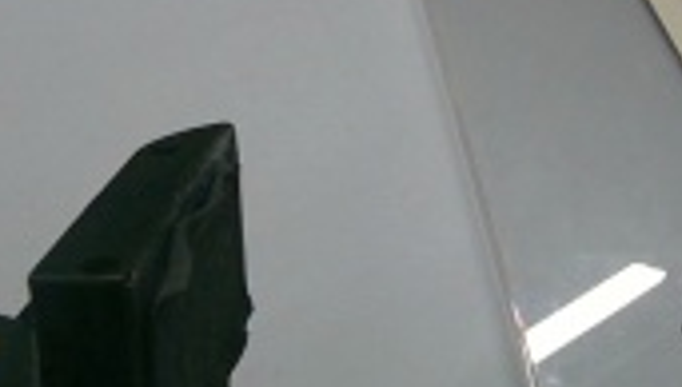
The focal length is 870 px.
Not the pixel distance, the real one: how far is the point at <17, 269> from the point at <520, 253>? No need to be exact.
11 cm
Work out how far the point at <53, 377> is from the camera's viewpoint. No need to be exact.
8 cm
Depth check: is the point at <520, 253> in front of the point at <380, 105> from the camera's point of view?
Yes
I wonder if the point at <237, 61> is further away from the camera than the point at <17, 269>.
Yes
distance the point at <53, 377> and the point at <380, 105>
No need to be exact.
16 cm
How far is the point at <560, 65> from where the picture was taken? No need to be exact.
25 cm
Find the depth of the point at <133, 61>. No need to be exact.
25 cm
